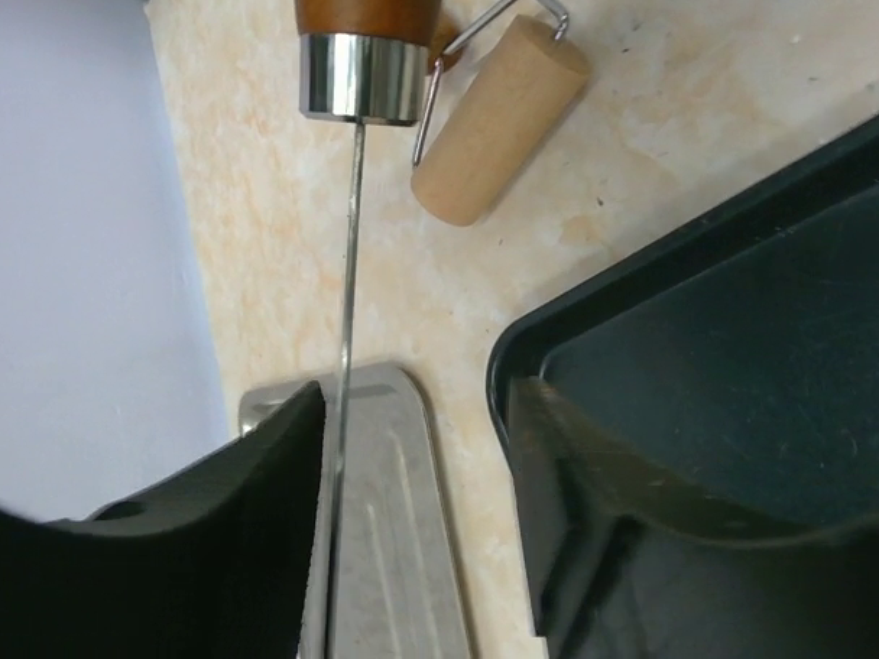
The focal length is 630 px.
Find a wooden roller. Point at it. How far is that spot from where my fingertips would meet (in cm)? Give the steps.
Where the fingertips would meet: pixel (426, 393), depth ≈ 14.9 cm
Wooden roller: pixel (532, 77), depth ≈ 25.5 cm
Forward = object depth − fingertip depth = 25.5 − 14.9 = 10.6 cm
Right of the fingertips ≈ 4.3 cm
Down from the fingertips ≈ -11.5 cm
Distance = √(forward² + right² + down²) = √(10.6² + 4.3² + (-11.5)²) = 16.2 cm
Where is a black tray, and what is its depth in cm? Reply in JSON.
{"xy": [792, 349], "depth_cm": 22.4}
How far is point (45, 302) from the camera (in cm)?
54.8
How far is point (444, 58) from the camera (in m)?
0.315
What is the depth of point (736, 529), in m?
0.071
